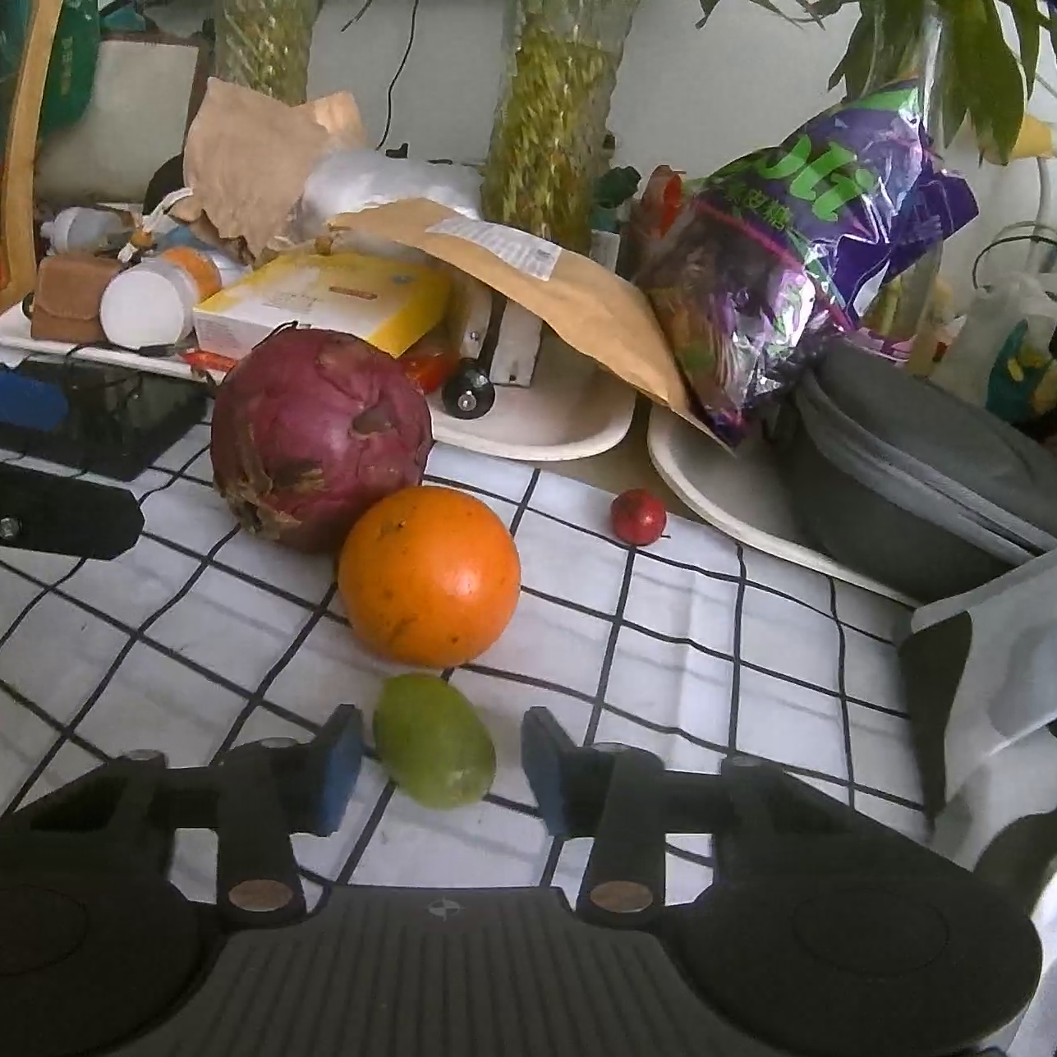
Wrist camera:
Q: I want to know how far the green fruit located at [434, 743] is from the camera. Use a full sentence.
A: The photo places the green fruit located at [434, 743] at a depth of 14.7 cm.
Q: I want to know how far the small red fruit located at [636, 513] is from the camera. Use a full sentence.
A: The photo places the small red fruit located at [636, 513] at a depth of 22.8 cm.
Q: I want to know how far the orange located at [430, 561] is from the camera. Use a full sentence.
A: The photo places the orange located at [430, 561] at a depth of 16.0 cm.
Q: Estimate how far the green fruit located at [434, 743] lies from the small red fruit located at [636, 513] in the physical scene. Use a full sentence.
A: The 3D distance between the small red fruit located at [636, 513] and the green fruit located at [434, 743] comes to 12.8 cm.
Q: Teleop here, how wide is the green fruit located at [434, 743] so I can set the jaws? Use a full sentence.
A: Measured across, the green fruit located at [434, 743] comes to 2.7 cm.
Q: Edge to edge, how wide is the orange located at [430, 561]? Use a full sentence.
A: The breadth of the orange located at [430, 561] is about 5.1 cm.
